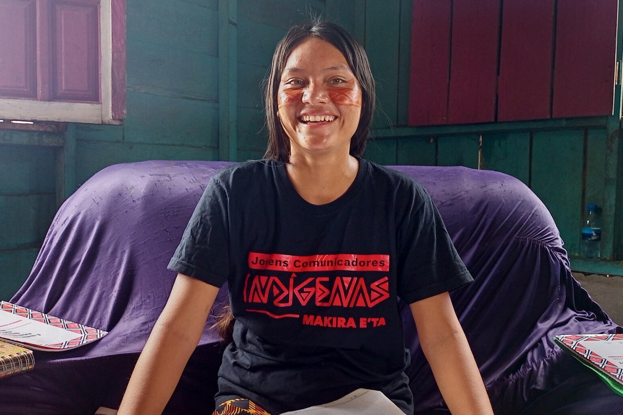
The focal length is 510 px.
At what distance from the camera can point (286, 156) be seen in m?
1.05

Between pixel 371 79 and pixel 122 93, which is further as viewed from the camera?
pixel 122 93

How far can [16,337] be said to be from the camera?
43.8 inches

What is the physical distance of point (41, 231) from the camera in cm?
224

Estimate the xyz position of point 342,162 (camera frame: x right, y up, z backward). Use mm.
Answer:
(60, 88, -979)

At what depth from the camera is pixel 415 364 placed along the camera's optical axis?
1270 millimetres

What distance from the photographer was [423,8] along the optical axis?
3.11m

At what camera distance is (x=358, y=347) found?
905 millimetres

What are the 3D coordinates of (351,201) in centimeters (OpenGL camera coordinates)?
(8, 1, -95)

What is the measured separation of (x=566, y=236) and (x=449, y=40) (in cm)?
131

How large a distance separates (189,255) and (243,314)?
0.16 meters

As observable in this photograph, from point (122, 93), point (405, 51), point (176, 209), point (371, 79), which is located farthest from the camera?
point (405, 51)

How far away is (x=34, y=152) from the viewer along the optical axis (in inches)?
85.7

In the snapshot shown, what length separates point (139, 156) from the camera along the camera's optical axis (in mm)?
2518

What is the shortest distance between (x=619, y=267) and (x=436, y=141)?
1220 millimetres

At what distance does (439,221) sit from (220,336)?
616mm

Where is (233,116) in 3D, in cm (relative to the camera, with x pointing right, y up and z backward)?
(-44, 52, -288)

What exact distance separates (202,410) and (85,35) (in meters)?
1.64

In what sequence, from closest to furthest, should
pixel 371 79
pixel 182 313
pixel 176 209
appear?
pixel 182 313
pixel 371 79
pixel 176 209

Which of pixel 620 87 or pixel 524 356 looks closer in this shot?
pixel 524 356

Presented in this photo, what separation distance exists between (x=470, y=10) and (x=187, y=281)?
265cm

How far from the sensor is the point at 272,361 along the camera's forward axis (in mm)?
903
